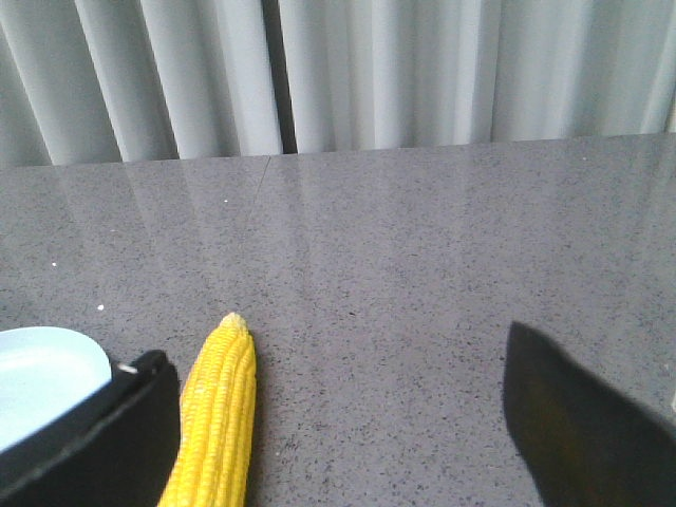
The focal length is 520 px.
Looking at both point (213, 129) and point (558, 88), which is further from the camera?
point (213, 129)

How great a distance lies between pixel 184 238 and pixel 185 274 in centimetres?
7.3

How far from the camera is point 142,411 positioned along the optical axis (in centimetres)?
9.6

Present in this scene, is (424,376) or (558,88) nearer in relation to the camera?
(424,376)

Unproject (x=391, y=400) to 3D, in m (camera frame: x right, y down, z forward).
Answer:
(0.040, 0.113, 0.369)

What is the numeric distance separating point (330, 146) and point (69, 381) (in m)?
0.500

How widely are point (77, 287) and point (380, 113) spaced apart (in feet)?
1.477

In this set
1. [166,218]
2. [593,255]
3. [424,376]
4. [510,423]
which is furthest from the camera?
[166,218]

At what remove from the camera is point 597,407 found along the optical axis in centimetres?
8.3

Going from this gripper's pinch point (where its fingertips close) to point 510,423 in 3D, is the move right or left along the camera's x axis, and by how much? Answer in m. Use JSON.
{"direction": "right", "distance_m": 0.036}

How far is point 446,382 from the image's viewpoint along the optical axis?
37.9 cm

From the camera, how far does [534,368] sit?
0.330ft

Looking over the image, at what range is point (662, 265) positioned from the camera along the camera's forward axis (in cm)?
47.5

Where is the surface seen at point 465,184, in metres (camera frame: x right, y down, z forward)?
(0.161, -0.070, 0.642)

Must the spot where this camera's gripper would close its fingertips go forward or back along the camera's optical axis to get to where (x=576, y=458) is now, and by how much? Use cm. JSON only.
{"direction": "back", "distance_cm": 2.9}

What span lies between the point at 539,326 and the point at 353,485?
0.660 ft

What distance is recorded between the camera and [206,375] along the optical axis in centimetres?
34.0

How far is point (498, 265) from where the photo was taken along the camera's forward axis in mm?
493

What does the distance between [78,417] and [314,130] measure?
2.311 feet

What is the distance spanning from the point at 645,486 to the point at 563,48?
0.717 meters

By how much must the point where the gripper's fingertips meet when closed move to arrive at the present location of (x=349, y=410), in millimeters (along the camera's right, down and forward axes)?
(7, 86, 248)

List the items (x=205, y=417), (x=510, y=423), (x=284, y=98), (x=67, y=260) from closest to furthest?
1. (x=510, y=423)
2. (x=205, y=417)
3. (x=67, y=260)
4. (x=284, y=98)

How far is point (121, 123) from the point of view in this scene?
29.63 inches

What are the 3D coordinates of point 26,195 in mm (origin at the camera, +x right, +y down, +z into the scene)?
(-413, -61, 704)

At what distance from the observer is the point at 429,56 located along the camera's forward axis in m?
0.702

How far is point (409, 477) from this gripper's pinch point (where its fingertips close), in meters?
0.235

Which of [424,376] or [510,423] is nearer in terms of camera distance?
[510,423]
